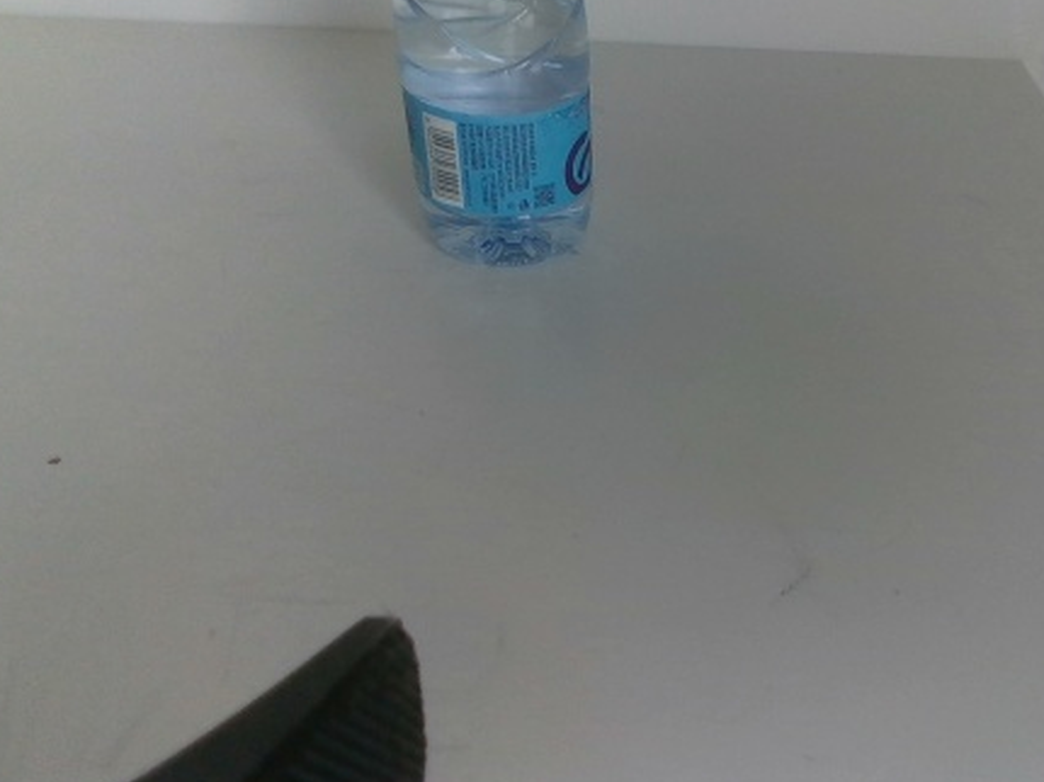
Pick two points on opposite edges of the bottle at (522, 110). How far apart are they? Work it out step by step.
Actual size: about 6.5 cm
Edge pixels: (406, 114), (588, 109)
Size in the image = sqrt((588 - 406)^2 + (114 - 109)^2) = 182 px
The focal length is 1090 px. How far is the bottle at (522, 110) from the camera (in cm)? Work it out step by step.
Distance = focal length * actual size / size in the image = 1090 * 6.5 / 182 = 38.9 cm
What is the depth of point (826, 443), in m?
0.349
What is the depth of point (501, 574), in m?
0.296
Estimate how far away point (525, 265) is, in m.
0.423
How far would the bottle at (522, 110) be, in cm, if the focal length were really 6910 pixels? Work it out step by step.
Distance = focal length * actual size / size in the image = 6910 * 6.5 / 182 = 246.8 cm
